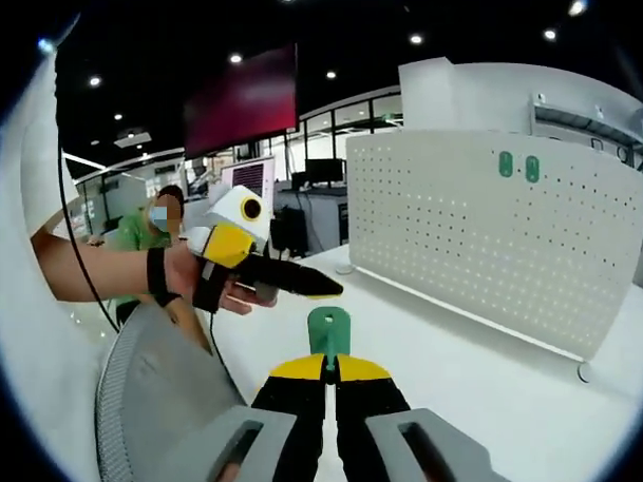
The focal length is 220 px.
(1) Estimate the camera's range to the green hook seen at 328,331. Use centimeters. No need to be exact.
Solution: It's roughly 12 centimeters from the lens.
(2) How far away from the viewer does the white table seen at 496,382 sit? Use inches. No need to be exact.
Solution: About 8 inches from the camera.
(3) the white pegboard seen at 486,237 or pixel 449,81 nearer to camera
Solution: It looks like the white pegboard seen at 486,237 is nearer.
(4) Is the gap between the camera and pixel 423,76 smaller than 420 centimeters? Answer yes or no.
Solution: yes
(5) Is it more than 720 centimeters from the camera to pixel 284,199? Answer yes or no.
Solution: no
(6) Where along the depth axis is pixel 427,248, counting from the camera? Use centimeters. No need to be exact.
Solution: The camera is 44 centimeters from pixel 427,248.
